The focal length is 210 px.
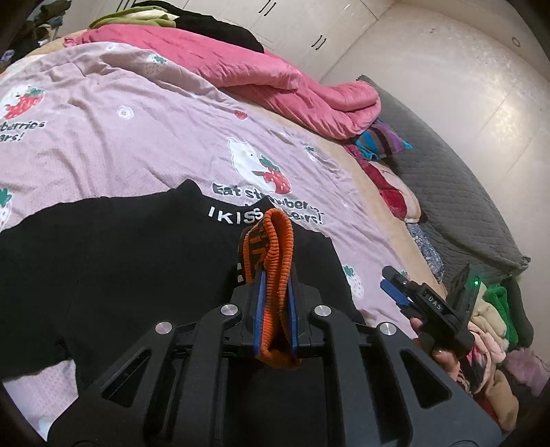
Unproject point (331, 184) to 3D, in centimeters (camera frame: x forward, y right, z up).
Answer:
(62.7, 17.3, 10.5)

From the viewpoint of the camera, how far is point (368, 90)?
1.26 meters

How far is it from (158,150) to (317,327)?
335 millimetres

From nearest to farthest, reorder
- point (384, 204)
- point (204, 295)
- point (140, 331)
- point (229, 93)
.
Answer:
point (140, 331) → point (204, 295) → point (229, 93) → point (384, 204)

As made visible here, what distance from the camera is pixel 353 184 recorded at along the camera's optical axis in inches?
28.63

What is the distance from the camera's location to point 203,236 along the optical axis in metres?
0.25

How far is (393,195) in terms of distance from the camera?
1055mm

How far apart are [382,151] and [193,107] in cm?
122.6

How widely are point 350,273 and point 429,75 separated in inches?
86.37

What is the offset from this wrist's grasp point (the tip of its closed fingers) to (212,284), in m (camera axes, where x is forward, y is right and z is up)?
(0.083, -0.067, -0.036)

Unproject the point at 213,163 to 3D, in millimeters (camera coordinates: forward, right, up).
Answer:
(361, -109, 99)

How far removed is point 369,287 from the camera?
1.349 feet

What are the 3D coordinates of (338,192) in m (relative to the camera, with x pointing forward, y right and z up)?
(0.624, 0.193, 0.082)

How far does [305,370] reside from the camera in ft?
0.68

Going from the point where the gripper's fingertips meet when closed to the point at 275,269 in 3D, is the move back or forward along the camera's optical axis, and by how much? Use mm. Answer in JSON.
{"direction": "back", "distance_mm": 26}

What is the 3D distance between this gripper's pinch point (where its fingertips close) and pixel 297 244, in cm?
21.4

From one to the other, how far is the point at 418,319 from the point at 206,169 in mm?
423

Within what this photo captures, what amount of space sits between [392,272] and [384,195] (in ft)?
3.18

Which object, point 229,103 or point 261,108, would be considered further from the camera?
point 261,108

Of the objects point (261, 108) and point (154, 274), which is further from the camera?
point (261, 108)

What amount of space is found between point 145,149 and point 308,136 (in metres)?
0.61

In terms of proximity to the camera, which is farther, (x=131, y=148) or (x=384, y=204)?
(x=384, y=204)

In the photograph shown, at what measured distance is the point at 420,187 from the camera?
1204 millimetres

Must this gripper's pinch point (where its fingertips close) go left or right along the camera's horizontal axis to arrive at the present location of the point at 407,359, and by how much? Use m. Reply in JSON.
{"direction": "right", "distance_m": 0.046}

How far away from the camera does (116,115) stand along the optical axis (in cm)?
25.8

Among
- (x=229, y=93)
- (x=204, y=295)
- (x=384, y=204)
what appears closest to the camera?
(x=204, y=295)

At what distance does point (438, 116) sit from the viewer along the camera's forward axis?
125.8 cm
